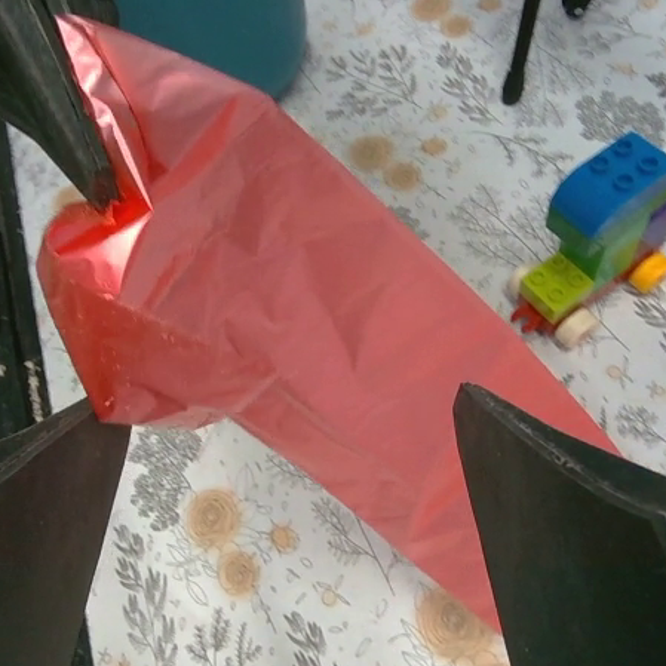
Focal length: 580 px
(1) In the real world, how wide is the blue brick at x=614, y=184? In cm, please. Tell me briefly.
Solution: Somewhere near 3.6cm.
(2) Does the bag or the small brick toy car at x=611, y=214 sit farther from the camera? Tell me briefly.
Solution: The farther one is the small brick toy car.
